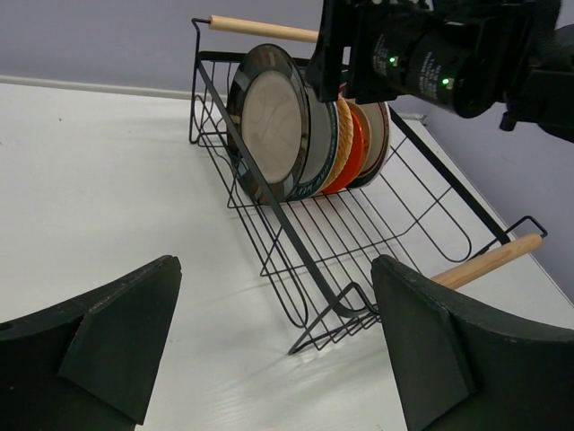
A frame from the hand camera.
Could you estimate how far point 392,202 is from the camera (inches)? About 27.0 in.
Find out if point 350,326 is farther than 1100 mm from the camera No.
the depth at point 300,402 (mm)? 393 mm, roughly.
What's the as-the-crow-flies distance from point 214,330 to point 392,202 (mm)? About 432 mm.
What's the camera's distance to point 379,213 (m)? 0.651 m.
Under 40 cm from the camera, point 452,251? No.
